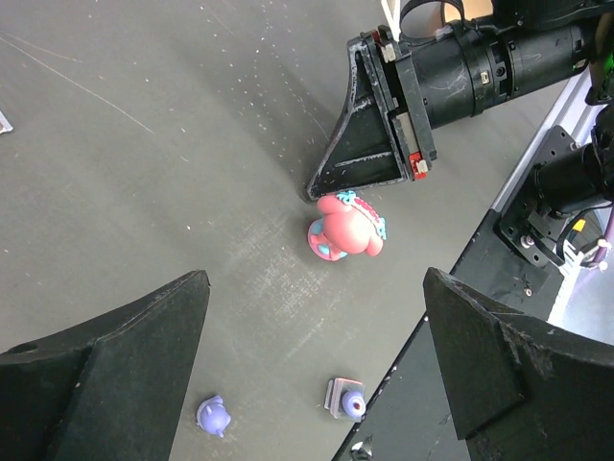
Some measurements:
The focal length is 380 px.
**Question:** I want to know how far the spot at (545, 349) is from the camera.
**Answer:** about 2.8 in

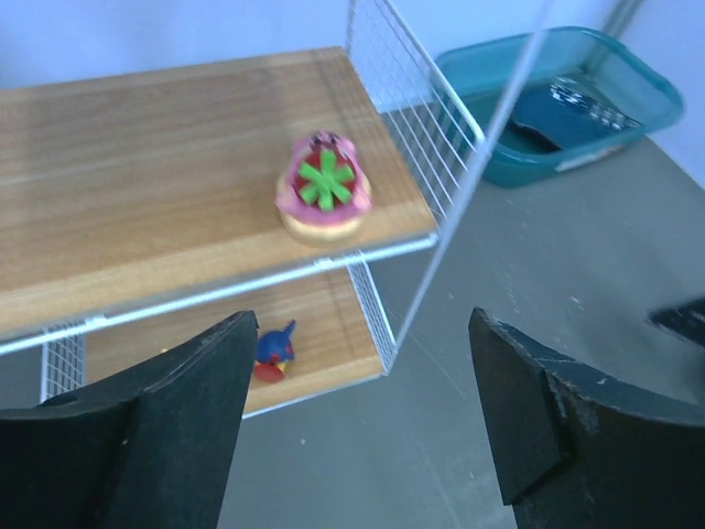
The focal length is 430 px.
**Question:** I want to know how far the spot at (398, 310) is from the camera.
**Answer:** about 20.1 in

